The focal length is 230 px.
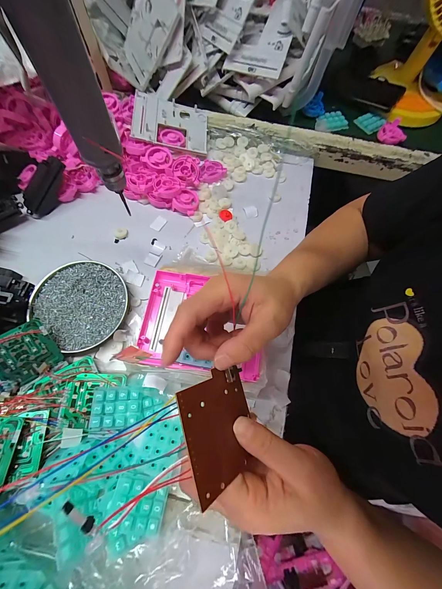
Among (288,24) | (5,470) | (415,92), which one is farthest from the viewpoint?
(415,92)

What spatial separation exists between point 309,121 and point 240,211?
0.283 metres

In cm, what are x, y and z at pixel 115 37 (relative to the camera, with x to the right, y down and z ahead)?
(-23.9, -58.1, 53.1)

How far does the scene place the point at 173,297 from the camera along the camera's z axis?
0.345m

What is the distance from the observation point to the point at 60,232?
0.406m

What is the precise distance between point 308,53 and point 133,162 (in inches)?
14.09

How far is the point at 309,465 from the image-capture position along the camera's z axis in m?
0.169

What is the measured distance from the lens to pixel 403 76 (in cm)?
52.2

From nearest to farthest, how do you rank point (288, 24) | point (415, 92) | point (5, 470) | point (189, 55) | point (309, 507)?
1. point (309, 507)
2. point (5, 470)
3. point (288, 24)
4. point (189, 55)
5. point (415, 92)

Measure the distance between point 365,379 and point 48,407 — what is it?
37.0 cm

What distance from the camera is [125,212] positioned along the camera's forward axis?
424 mm

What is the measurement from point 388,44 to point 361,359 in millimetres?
877

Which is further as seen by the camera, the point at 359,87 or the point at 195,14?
the point at 359,87

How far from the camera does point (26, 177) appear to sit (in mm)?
417

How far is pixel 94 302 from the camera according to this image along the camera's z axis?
1.171 feet

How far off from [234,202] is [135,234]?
0.191 meters

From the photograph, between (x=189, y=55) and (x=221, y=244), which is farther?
(x=189, y=55)

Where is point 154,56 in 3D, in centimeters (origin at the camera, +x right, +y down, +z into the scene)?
(-13.6, -48.5, 47.8)

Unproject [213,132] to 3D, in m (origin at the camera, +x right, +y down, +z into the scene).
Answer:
(-0.016, -0.339, 0.491)

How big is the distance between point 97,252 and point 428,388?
1.478 feet

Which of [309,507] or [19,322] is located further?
[19,322]

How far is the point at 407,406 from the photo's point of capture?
19.8 centimetres

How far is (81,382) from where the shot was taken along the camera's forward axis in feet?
0.998
